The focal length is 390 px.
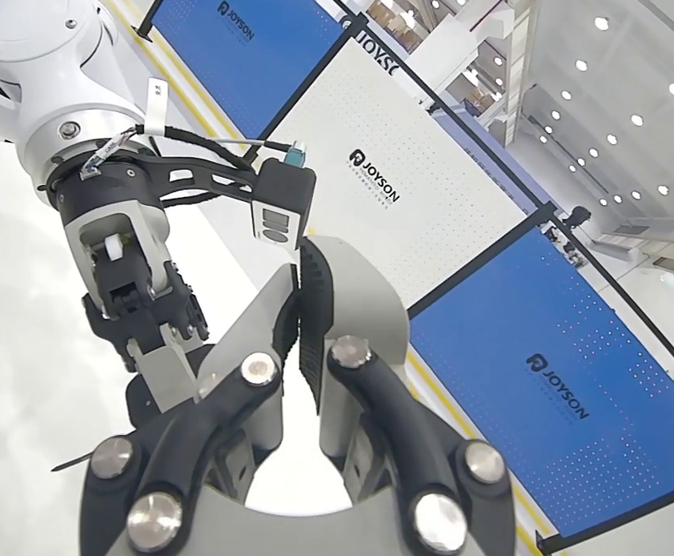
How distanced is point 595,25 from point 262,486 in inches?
250.78

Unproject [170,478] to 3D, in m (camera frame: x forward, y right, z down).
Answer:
(0.062, -0.026, 0.031)

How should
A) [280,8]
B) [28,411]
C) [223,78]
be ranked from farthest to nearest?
1. [223,78]
2. [280,8]
3. [28,411]

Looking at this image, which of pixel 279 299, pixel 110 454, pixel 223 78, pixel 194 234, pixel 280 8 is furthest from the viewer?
pixel 223 78

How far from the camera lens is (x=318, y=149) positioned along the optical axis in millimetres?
1858

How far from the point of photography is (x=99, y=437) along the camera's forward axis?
0.350 metres

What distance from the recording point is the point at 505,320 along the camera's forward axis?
1.862 meters

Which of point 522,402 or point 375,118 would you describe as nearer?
point 375,118

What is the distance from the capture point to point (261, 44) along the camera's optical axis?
1793 millimetres

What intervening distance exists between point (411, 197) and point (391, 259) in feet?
1.036

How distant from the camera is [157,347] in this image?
21.1cm

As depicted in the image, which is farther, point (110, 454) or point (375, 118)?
point (375, 118)

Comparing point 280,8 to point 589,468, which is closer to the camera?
point 280,8

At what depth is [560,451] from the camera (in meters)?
2.035

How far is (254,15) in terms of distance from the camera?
175.5cm

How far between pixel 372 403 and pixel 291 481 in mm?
462

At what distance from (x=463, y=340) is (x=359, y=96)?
1256mm

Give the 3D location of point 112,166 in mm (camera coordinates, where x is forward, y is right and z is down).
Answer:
(209, -131, -63)

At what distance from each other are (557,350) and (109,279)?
2022mm

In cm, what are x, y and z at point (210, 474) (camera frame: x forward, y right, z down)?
(6.8, -2.2, 3.3)

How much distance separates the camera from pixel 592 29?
471.7cm

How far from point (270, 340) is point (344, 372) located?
0.021 metres

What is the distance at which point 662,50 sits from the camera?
4215mm
